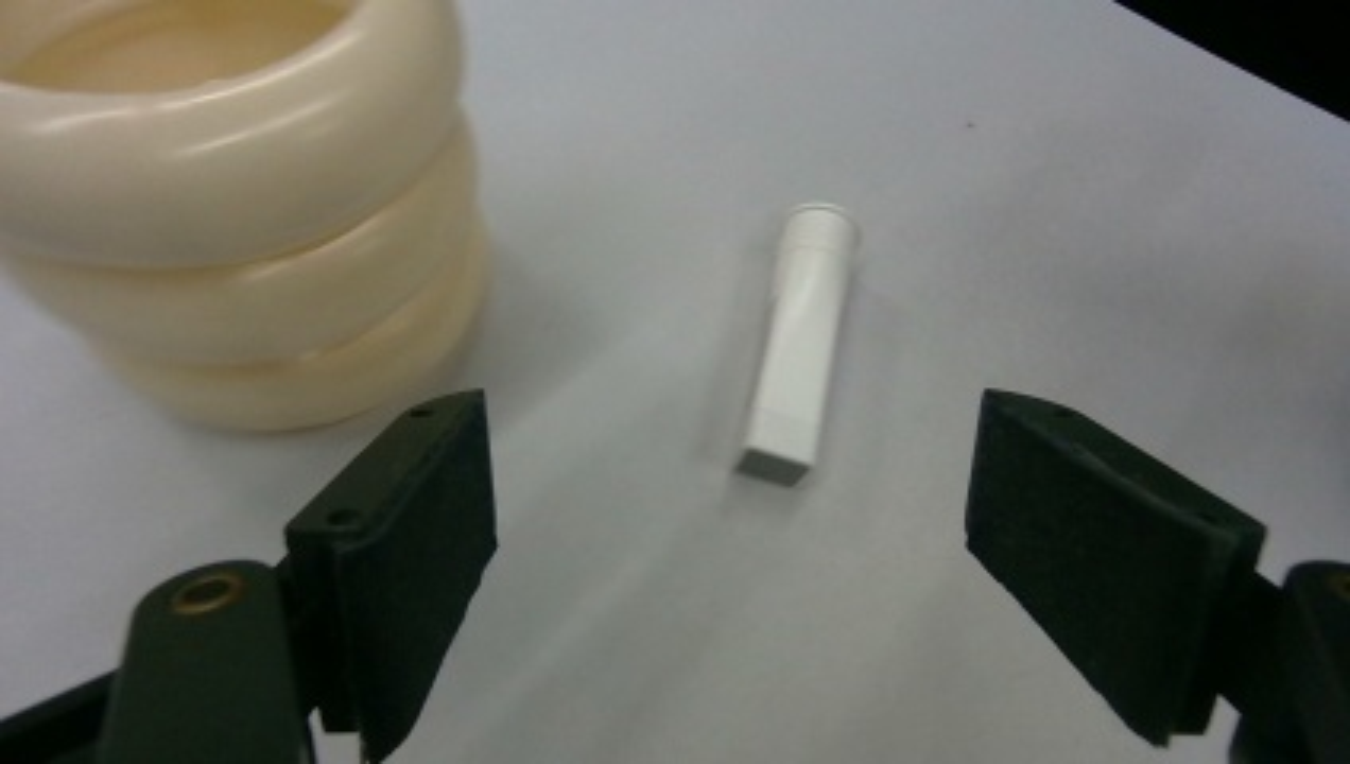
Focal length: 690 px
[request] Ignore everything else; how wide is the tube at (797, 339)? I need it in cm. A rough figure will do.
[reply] 2 cm.
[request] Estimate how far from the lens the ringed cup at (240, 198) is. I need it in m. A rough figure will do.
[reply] 0.12 m.
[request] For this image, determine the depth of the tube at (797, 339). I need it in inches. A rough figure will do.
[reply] 8 in.
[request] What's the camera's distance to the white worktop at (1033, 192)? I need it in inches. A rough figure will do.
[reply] 11 in.
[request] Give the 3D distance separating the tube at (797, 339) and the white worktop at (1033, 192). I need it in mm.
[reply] 152 mm.
